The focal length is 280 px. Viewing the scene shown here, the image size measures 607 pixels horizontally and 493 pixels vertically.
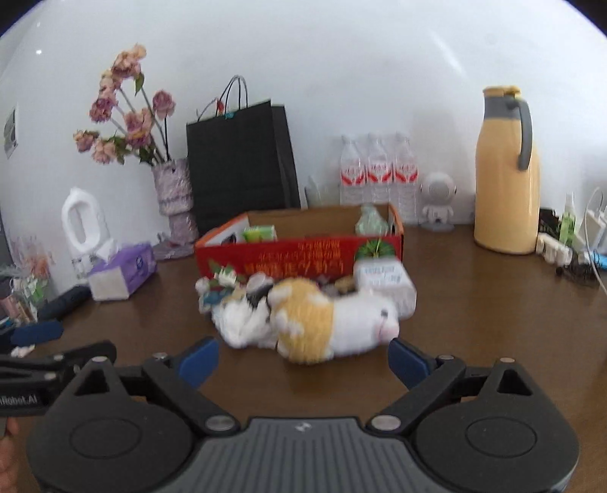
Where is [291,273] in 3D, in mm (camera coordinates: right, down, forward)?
(-20, 2, 424)

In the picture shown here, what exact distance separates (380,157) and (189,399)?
2.108 feet

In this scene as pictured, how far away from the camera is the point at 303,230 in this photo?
24.56 inches

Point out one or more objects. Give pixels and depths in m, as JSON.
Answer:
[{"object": "plush toy", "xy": [323, 322], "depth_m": 0.240}]

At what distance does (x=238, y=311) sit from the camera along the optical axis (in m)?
0.310

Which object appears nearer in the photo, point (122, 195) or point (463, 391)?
point (463, 391)

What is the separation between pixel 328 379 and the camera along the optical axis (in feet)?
0.794

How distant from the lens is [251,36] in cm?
55.4

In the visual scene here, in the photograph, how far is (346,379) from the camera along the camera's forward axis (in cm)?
23.9

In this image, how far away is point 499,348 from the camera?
23.0 cm

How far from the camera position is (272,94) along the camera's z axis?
622mm

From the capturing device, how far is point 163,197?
27.06 inches

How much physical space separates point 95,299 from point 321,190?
57.5cm

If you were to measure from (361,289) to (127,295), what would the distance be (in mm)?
419

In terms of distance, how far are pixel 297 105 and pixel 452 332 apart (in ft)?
2.051

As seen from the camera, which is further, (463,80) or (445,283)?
(463,80)

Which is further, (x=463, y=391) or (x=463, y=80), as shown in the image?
(x=463, y=80)

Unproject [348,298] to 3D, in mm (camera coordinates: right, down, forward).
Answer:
(42, 24, 270)
